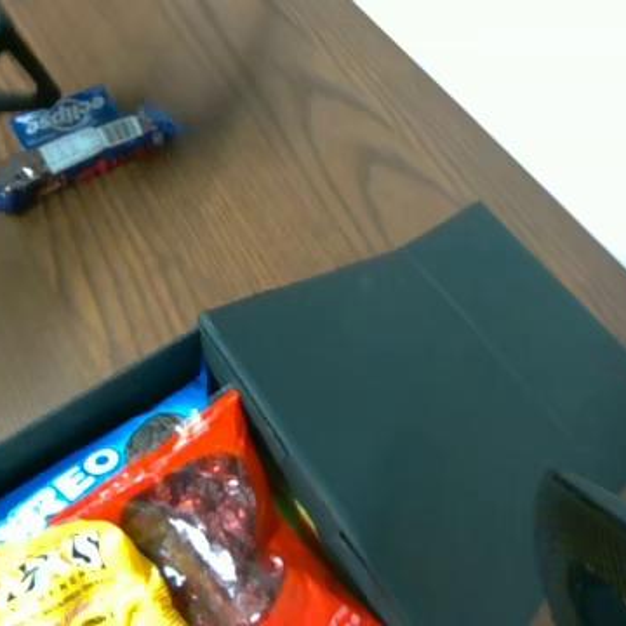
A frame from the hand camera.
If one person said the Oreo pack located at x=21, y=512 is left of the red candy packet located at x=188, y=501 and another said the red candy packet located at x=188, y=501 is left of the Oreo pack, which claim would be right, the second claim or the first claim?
the first claim
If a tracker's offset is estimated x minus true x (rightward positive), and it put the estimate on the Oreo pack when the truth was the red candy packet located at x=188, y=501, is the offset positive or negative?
negative
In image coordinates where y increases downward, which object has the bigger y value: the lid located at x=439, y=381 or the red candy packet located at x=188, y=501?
the red candy packet
